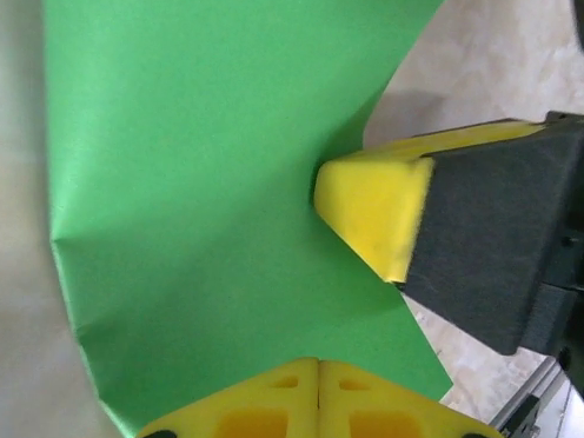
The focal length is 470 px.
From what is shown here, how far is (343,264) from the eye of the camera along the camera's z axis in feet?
0.51

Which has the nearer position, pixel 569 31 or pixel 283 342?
pixel 283 342

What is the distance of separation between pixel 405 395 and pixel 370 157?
2.76 inches

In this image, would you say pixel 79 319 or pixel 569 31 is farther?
pixel 569 31

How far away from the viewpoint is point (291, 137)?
126 millimetres

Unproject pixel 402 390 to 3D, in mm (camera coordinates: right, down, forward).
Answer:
(18, 29, 77)

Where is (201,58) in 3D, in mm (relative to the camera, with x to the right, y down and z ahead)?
(-19, -34, 100)

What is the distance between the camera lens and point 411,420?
0.227ft

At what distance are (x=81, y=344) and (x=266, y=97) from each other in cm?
7.0

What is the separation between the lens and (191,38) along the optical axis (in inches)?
3.80

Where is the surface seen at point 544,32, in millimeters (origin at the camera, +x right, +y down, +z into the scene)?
(137, -101, 242)

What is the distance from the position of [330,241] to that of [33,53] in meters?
0.10

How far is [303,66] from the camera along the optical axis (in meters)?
0.12

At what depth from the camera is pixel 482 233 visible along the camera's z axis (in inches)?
4.32

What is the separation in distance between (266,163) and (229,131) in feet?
0.05

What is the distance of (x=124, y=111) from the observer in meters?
0.09

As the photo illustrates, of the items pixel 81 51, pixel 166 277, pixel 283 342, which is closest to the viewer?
pixel 81 51

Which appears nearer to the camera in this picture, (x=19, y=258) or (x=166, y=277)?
(x=19, y=258)

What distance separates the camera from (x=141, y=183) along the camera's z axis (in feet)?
0.33

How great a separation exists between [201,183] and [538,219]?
80 millimetres

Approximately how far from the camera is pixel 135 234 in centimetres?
10.2

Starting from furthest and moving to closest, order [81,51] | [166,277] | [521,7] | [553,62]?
[553,62] → [521,7] → [166,277] → [81,51]

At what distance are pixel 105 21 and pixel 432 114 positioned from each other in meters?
0.13
